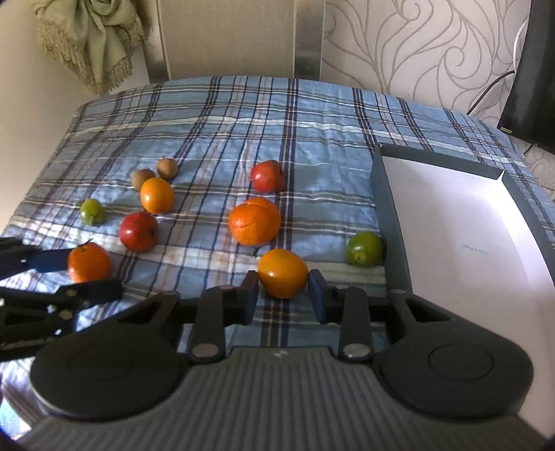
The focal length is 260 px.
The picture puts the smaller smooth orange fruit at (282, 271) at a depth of 5.4 in.
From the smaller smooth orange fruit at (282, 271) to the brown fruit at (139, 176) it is 7.4 in.
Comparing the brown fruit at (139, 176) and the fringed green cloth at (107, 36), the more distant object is the fringed green cloth.
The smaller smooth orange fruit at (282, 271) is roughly 1.1 in across.
